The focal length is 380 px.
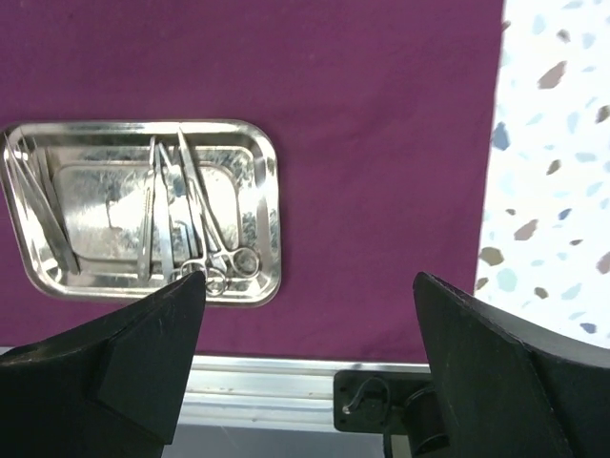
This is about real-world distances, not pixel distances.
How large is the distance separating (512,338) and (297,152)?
9.79 inches

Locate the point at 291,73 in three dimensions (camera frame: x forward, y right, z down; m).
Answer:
(0.286, -0.016, -0.123)

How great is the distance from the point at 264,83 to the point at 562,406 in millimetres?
282

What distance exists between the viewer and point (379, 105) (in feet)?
0.946

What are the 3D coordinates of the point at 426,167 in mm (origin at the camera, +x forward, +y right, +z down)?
(301, 92, -54)

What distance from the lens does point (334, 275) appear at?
0.339m

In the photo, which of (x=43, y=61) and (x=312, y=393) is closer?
(x=43, y=61)

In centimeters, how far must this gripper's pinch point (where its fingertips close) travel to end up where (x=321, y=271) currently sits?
19.0

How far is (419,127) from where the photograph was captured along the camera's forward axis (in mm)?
291

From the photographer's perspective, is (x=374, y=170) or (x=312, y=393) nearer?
(x=374, y=170)

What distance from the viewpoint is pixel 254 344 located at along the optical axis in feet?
1.220

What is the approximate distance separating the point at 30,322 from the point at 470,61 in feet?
1.571

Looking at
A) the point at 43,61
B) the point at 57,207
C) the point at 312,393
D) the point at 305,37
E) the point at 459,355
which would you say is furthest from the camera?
the point at 312,393

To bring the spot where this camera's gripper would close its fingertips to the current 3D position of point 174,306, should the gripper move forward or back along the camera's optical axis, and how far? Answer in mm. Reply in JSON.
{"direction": "back", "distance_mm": 34}

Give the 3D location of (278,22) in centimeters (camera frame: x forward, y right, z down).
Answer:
(27.4, -2.5, -15.7)

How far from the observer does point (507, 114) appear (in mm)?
284

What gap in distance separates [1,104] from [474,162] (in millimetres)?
395

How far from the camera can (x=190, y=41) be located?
28.4 cm

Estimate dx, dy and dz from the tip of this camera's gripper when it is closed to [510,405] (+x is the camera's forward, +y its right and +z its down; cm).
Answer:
(-7.3, 4.2, 1.7)

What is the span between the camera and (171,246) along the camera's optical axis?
342 millimetres

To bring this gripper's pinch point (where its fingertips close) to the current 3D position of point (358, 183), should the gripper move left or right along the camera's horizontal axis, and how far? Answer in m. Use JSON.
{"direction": "right", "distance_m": 0.039}

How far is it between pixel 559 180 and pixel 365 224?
0.158 m

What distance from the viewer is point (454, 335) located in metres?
0.107

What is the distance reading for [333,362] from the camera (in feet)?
1.213

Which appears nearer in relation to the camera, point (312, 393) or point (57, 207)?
point (57, 207)

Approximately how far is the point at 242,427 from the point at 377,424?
146 mm

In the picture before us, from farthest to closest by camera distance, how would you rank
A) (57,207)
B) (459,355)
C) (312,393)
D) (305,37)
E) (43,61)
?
(312,393), (57,207), (43,61), (305,37), (459,355)
